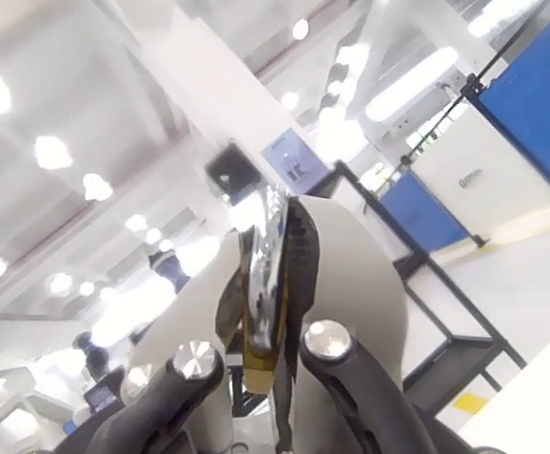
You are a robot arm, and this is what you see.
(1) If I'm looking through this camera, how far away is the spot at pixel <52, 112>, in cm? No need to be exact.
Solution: 350 centimetres
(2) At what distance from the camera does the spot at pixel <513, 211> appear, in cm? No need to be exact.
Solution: 355 centimetres
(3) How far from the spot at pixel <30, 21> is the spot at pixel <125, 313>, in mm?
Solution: 4095 millimetres
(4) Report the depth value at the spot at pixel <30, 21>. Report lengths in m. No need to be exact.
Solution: 2.42 metres
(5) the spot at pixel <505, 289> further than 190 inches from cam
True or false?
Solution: false
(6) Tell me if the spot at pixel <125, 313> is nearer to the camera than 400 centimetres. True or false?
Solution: false
